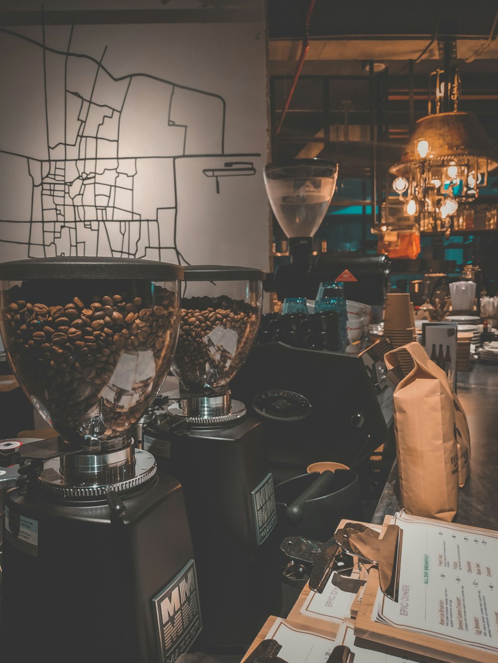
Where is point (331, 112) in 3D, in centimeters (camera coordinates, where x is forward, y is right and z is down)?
(607, 104, -275)

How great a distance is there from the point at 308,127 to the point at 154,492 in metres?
6.47

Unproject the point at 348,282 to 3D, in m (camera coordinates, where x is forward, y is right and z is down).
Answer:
(1.48, 0.30, -0.15)

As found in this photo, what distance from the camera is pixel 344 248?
9.20 metres

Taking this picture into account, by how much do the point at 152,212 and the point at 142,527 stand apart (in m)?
2.45

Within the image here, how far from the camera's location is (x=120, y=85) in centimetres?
264

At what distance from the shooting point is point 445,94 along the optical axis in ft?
11.9

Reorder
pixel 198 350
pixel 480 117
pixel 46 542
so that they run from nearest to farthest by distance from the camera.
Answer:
pixel 46 542 → pixel 198 350 → pixel 480 117

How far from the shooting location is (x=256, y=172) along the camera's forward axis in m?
2.68

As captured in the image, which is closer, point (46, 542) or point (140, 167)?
point (46, 542)

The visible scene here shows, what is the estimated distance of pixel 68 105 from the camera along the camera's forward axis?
2666 mm

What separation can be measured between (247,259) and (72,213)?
1.02 meters

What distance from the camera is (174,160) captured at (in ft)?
8.80

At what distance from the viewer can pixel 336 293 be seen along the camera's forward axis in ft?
4.32

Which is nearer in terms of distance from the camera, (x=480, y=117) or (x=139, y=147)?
(x=139, y=147)

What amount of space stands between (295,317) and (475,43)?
3.34 m

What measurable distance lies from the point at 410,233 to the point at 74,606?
792cm

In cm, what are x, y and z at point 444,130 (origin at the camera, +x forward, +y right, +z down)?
(345, 139, -144)

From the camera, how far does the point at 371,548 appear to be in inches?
24.1

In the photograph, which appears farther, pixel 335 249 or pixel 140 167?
pixel 335 249

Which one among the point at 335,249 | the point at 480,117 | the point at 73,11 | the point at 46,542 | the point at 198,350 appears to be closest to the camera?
the point at 46,542

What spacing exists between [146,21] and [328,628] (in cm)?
294

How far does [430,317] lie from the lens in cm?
344
